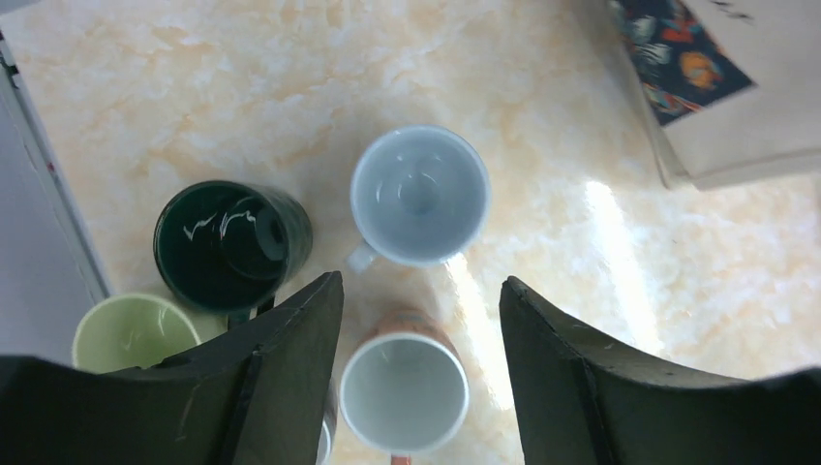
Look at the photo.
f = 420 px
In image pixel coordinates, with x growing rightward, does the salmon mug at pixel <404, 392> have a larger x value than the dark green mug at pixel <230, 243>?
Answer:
Yes
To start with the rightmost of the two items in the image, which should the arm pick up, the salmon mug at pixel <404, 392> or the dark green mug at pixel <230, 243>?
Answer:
The salmon mug
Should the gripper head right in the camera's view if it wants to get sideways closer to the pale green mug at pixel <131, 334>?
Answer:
No
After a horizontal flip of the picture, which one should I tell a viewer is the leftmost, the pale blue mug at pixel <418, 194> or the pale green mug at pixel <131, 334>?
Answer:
The pale blue mug
